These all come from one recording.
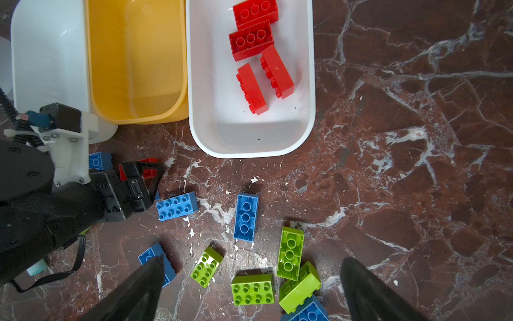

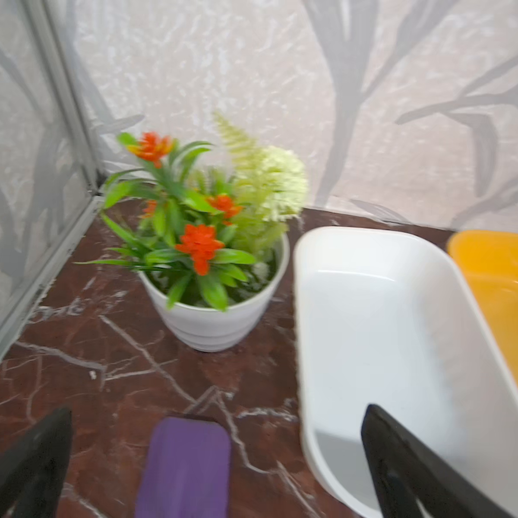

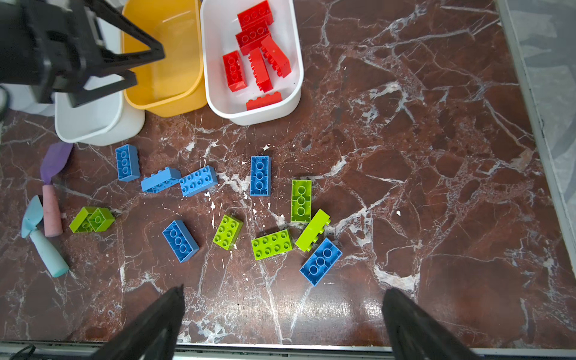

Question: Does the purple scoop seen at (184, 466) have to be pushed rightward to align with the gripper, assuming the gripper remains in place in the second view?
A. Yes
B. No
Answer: A

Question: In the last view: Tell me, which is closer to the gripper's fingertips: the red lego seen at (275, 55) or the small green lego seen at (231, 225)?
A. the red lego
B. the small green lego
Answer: B

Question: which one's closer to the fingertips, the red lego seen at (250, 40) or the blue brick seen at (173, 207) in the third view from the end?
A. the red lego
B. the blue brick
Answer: B

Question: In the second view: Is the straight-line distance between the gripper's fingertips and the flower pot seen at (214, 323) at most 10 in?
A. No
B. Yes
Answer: B

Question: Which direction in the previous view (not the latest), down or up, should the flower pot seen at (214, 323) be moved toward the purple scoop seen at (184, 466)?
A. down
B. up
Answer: A

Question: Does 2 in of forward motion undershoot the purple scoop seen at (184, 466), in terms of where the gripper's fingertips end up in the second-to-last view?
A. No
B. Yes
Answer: B

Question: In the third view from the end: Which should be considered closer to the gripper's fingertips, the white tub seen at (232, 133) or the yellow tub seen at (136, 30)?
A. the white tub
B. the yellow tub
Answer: A

